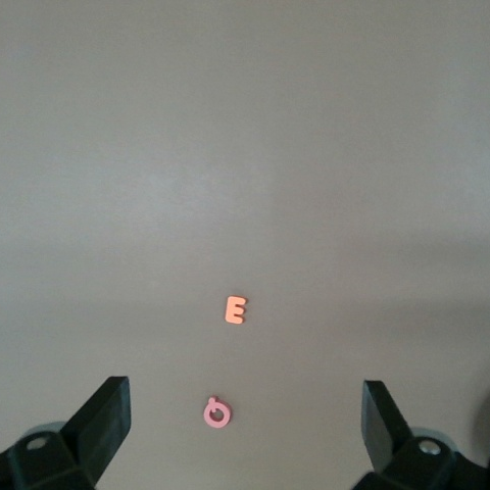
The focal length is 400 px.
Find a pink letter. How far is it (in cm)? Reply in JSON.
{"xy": [215, 413], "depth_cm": 49.1}
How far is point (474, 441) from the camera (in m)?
0.458
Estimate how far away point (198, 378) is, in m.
0.490
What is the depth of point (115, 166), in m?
0.479
